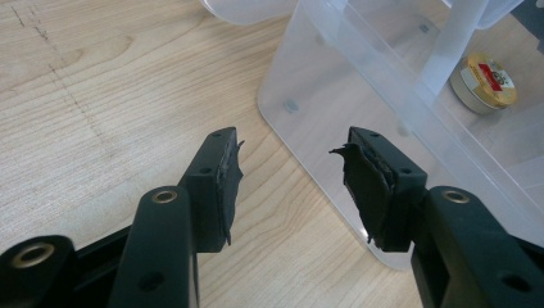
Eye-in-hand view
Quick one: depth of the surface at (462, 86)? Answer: The scene depth at the surface at (462, 86) is 298 millimeters.
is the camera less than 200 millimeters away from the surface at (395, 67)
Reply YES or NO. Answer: YES.
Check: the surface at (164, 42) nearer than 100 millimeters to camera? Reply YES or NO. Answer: NO.
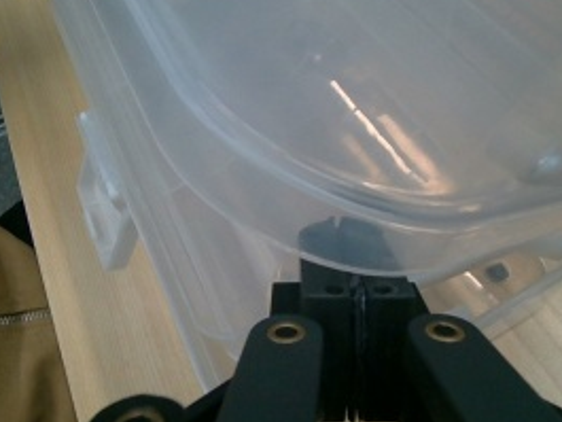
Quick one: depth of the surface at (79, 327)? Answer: The scene depth at the surface at (79, 327) is 289 millimeters.
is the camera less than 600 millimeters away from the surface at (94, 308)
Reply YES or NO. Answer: YES.
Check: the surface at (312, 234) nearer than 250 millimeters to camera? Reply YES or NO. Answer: YES.
